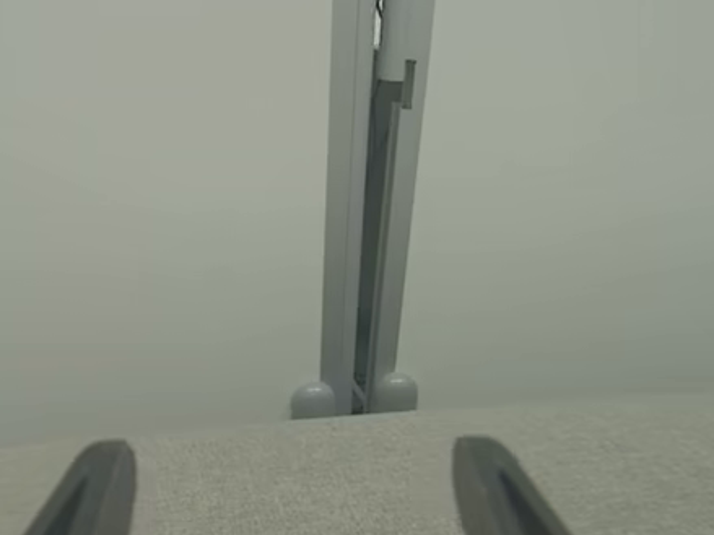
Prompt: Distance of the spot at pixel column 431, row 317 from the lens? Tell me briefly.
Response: The camera is 712mm from the spot at pixel column 431, row 317.

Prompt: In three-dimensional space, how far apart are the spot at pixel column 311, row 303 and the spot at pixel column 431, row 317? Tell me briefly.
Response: That's roughly 113mm.

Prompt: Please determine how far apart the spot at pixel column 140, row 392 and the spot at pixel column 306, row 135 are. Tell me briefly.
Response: roughly 254mm

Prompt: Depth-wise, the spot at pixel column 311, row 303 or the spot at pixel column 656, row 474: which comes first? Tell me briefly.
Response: The spot at pixel column 656, row 474 is closest.

